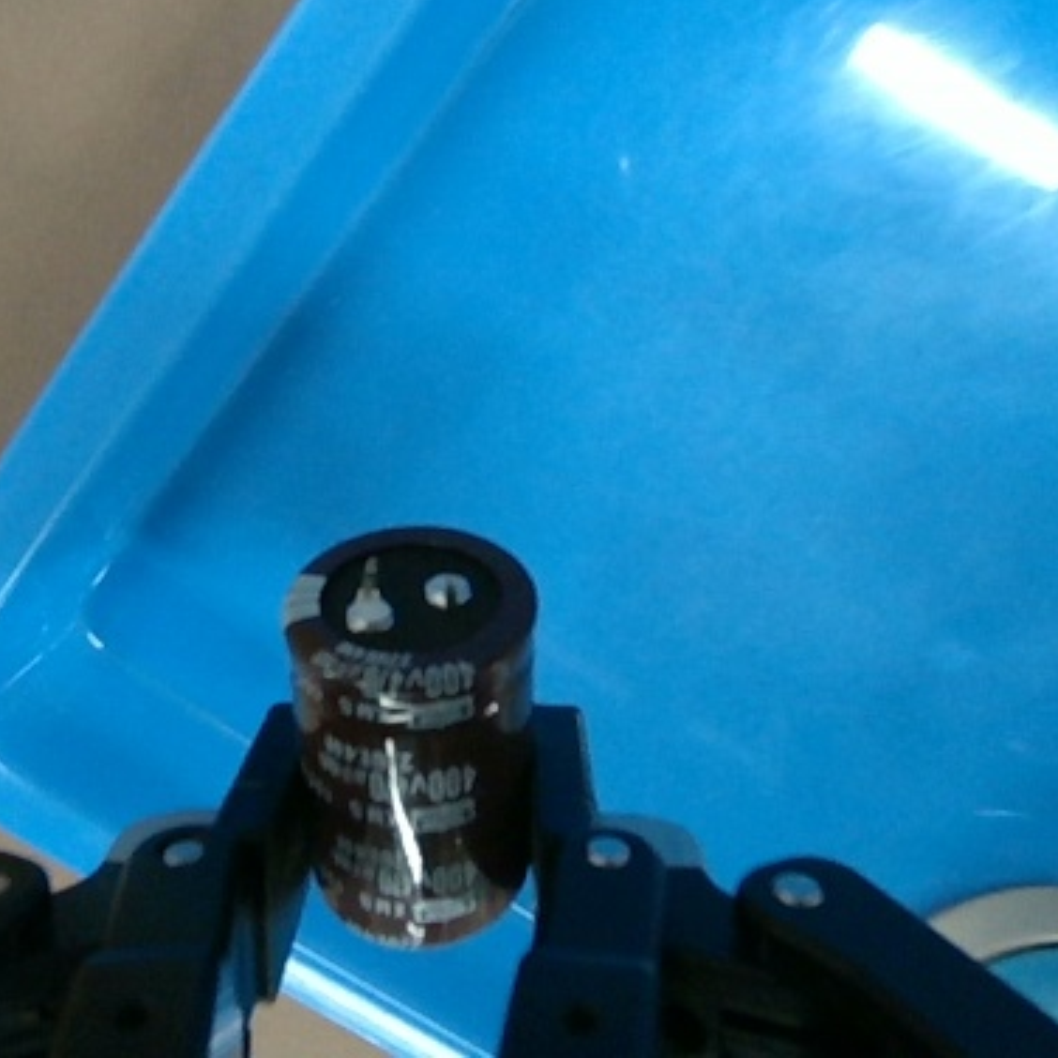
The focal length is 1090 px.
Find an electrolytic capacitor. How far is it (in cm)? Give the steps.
Pixel: (409, 620)
Edges: (410, 530), (410, 946)
Size in pixels = 946 − 530 = 416 px
Actual size ≈ 5.0 cm
Depth = focal length × actual size / size in pixels = 1090 × 5.0 / 416 = 13.1 cm
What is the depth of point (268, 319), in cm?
18.6
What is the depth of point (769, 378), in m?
0.192
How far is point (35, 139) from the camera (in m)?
0.184
